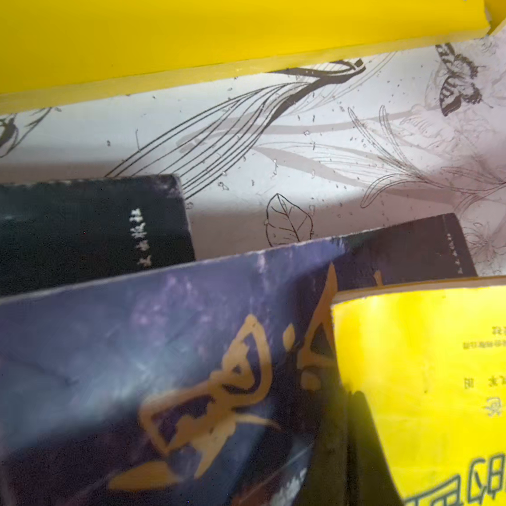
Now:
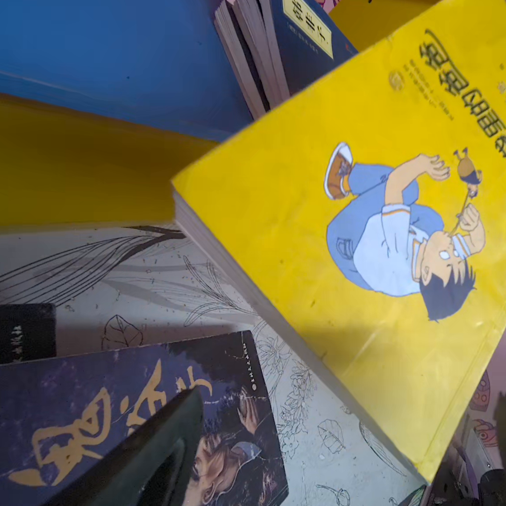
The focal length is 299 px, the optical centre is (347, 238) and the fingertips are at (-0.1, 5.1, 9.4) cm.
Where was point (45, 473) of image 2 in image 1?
[178, 463]
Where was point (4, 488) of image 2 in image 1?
[104, 504]
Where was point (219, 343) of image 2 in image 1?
[414, 234]
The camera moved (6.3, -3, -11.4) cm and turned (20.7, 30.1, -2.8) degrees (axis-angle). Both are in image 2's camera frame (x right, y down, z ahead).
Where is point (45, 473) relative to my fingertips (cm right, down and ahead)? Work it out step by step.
In image 1: (178, 463)
Lens distortion: small
Without the rotation = (178, 463) rotated by (-20.7, -30.1, 2.8) degrees = (-716, 1298)
Shift in y = 1298 − 473 = 825 px
Pixels from centre = 1298 − 238 = 1060 px
Depth = (focal length × move down − pixels from centre × move ahead) / shift = (299 × (-3) − 1060 × (-11.4)) / 825 = (-897 − (-12084)) / 825 = 11187 / 825 = 13.6 cm
Right of the camera ≈ -13.8 cm
Down from the camera ≈ 10.1 cm
Offset = (right, down, depth) − fingertips = (-13.8, 10.1, 13.6) − (-0.1, 5.1, 9.4) = (-13.7, 5.0, 4.2) cm
Would closing now pinch that exact spot? no
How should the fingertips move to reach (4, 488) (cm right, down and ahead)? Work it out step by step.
In image 1: (104, 504)
Lens distortion: small
Without the rotation = (104, 504) rotated by (-20.7, -30.1, 2.8) degrees = (-3088, 3331)
Shift in x = -3088 − 4 = -3092 px
Pixels from centre = -3088 − 347 = -3435 px
Depth = (focal length × move right − pixels from centre × move ahead) / shift = (299 × 6.3 − (-3435) × (-11.4)) / (-3092) = (1883.7 − 39159) / (-3092) = -37275.3 / (-3092) = 12.1 cm
Right of the camera ≈ -14.0 cm
Down from the camera ≈ 9.6 cm
Offset = (right, down, depth) − fingertips = (-14.0, 9.6, 12.1) − (-0.1, 5.1, 9.4) = (-13.9, 4.5, 2.7) cm
Would closing now pinch that exact spot? no
